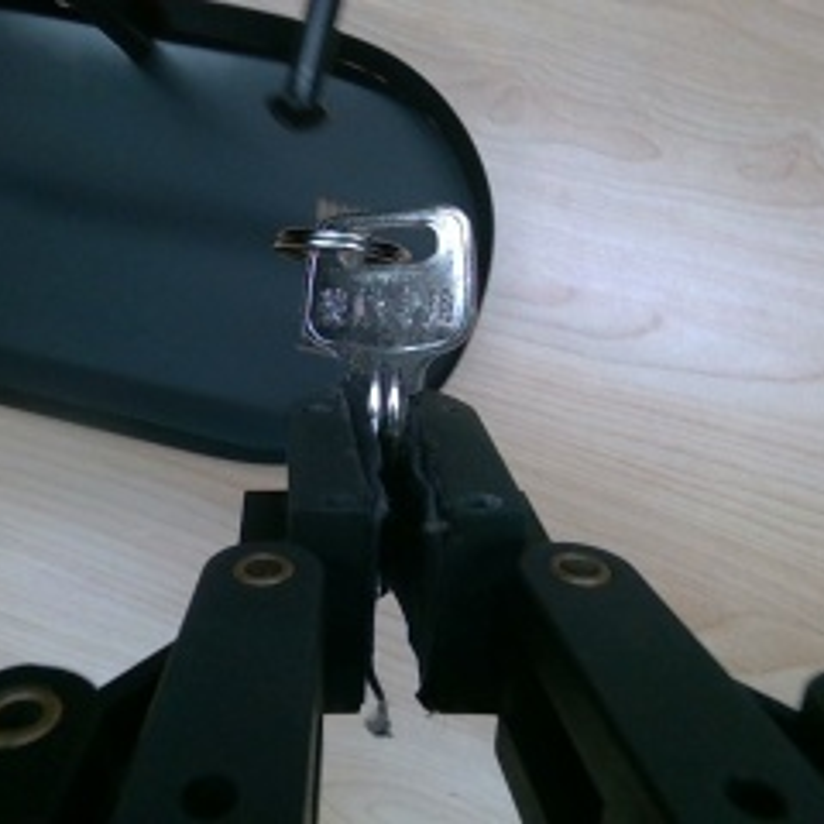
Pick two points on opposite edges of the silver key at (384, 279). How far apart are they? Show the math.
Real size ≈ 2.6 cm
Opposite edges: (366, 215), (416, 389)
Apparent size = √((416 − 366)² + (389 − 215)²) = 181 px
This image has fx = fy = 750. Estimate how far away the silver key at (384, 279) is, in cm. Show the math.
Depth = focal length × real size / apparent size = 750 × 2.6 / 181 = 10.8 cm
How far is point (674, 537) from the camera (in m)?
0.28
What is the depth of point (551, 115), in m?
0.27
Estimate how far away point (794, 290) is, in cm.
27.2
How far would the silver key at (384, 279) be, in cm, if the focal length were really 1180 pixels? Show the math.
Depth = focal length × real size / apparent size = 1180 × 2.6 / 181 = 17.0 cm
